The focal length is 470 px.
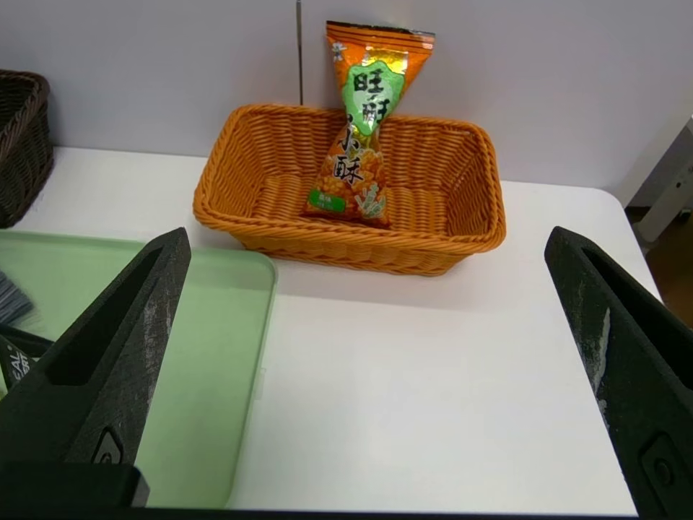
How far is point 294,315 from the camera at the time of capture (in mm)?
466

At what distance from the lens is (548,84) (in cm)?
51.2

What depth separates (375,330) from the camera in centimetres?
46.0

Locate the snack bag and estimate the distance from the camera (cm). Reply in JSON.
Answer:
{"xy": [365, 130], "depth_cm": 45.9}

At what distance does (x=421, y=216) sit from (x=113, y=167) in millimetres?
401

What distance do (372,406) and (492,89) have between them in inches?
14.16

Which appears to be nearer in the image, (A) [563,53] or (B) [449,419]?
(B) [449,419]

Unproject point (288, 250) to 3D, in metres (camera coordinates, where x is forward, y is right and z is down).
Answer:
(0.488, -0.061, -0.009)

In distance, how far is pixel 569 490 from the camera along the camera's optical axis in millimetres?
376

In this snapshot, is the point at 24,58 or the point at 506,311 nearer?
the point at 506,311

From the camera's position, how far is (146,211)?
548 mm

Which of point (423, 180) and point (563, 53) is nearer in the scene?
point (563, 53)

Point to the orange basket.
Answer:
[350,248]

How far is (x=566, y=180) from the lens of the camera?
0.609 meters

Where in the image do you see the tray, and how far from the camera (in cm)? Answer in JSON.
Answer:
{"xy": [206, 376], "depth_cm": 41.8}

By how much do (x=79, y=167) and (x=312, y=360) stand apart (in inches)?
16.25

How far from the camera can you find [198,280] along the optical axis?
484 mm

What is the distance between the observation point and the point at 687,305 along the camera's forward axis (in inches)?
57.72

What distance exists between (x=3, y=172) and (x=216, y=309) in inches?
10.62

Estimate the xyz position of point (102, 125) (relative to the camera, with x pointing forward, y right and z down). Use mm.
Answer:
(588, -314, -174)
